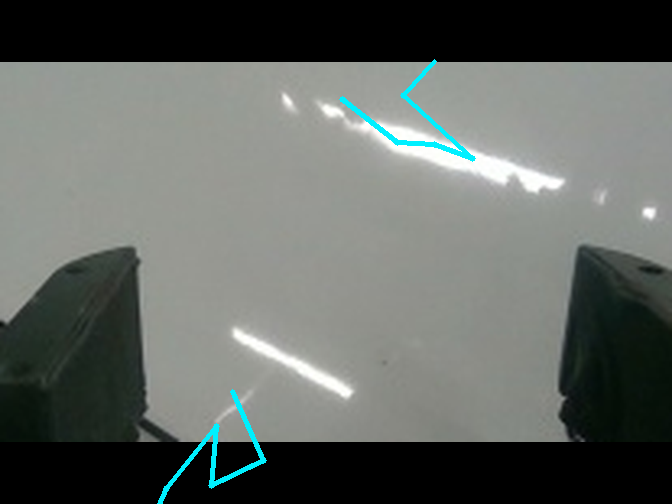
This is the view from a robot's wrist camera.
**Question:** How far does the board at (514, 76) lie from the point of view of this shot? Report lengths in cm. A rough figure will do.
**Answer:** 19 centimeters

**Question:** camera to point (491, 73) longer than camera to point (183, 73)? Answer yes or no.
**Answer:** no

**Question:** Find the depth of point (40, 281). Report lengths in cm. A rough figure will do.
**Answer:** 23 centimeters

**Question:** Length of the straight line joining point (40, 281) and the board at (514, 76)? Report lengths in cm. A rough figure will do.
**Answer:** 16 centimeters

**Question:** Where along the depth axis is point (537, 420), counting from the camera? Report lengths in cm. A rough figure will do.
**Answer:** 17 centimeters

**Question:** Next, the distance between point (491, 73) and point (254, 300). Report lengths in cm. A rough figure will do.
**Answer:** 9 centimeters

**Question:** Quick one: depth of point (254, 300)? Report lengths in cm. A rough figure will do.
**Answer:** 20 centimeters

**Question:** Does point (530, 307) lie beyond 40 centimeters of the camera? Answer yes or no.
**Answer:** no

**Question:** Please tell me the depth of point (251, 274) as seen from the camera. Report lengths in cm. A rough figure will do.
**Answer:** 20 centimeters

